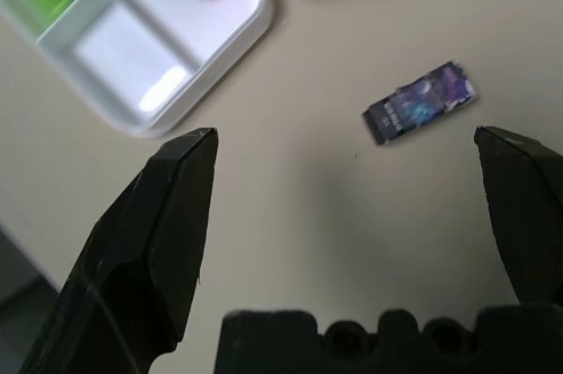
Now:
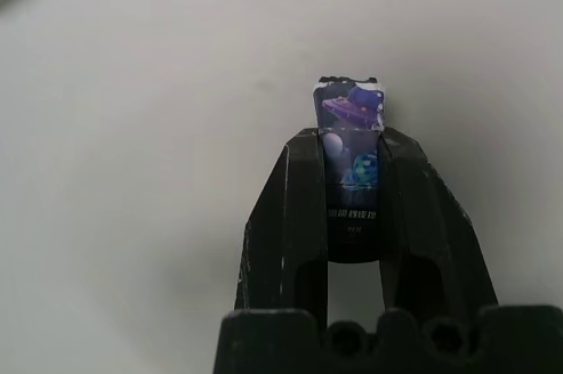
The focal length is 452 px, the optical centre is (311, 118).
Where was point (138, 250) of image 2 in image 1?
[282, 270]
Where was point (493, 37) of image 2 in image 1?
[526, 97]
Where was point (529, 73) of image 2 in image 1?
[559, 122]
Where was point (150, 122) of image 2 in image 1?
[281, 184]
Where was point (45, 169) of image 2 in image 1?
[219, 219]
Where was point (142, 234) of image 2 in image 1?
[283, 259]
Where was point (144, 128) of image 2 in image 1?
[278, 188]
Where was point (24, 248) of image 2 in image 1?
[211, 271]
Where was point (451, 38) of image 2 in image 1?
[492, 102]
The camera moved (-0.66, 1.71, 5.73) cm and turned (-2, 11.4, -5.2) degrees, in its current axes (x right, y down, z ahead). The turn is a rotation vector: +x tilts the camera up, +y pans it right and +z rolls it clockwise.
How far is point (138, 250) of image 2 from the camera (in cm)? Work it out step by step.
Same point in image 1: (282, 270)
Lens distortion: small
With the camera's turn undone = (282, 270) rotated by (2, -11.4, 5.2) degrees = (177, 250)
Disparity in x = 177 − 138 = 39 px
Pixels from centre = 177 − 311 = -134 px
Depth = (focal length × move right − pixels from centre × move ahead) ÷ disparity = (452 × (-0.66) − (-134) × 5.73) ÷ 39 = (-298.32 − (-767.82)) ÷ 39 = 469.5 ÷ 39 = 12.0 cm
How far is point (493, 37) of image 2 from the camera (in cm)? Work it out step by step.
Same point in image 1: (526, 97)
Lens distortion: small
With the camera's turn undone = (526, 97) rotated by (2, -11.4, 5.2) degrees = (426, 97)
Disparity in x = 426 − 493 = -67 px
Pixels from centre = 426 − 311 = 115 px
Depth = (focal length × move right − pixels from centre × move ahead) ÷ disparity = (452 × (-0.66) − 115 × 5.73) ÷ (-67) = (-298.32 − 658.95) ÷ (-67) = -957.27 ÷ (-67) = 14.3 cm
